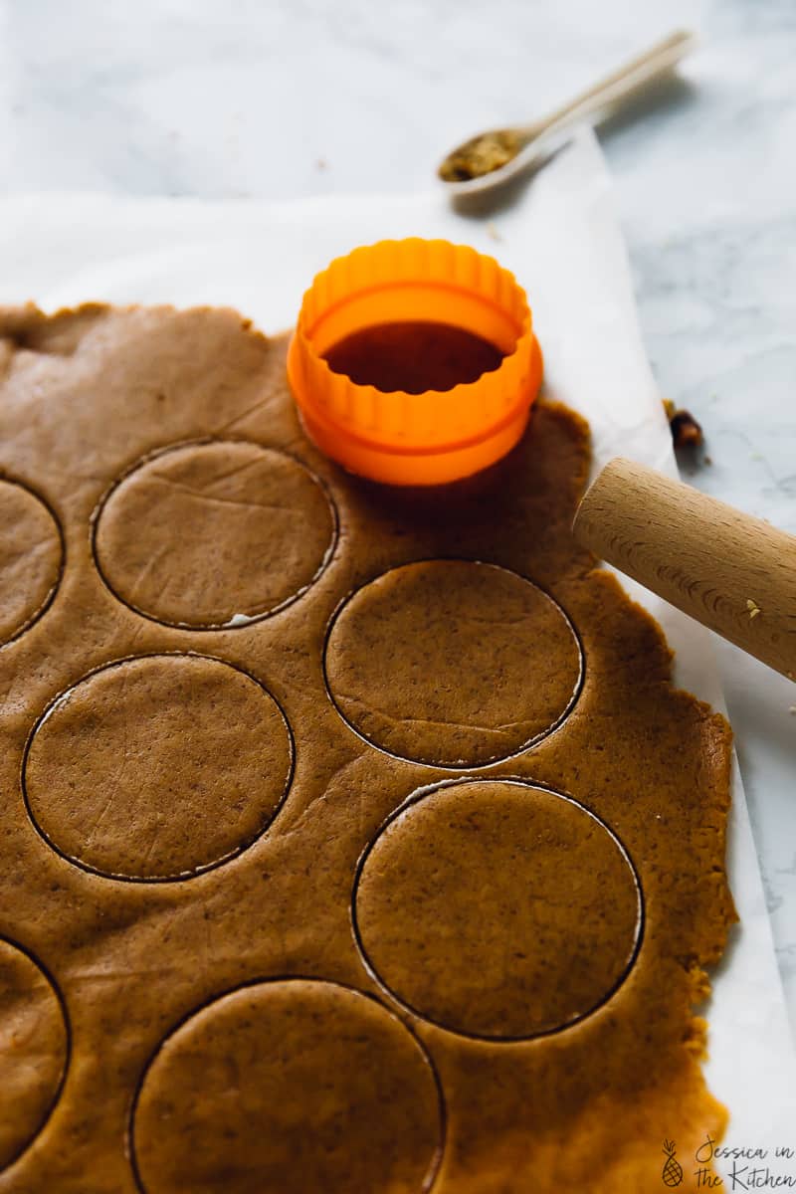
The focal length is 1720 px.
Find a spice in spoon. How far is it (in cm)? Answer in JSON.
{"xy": [481, 155], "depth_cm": 55.8}
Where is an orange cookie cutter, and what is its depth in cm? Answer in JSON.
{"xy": [426, 416], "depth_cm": 46.9}
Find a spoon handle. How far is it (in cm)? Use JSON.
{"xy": [617, 84], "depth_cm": 57.7}
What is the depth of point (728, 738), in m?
0.45
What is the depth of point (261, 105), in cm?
59.2
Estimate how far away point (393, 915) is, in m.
0.43
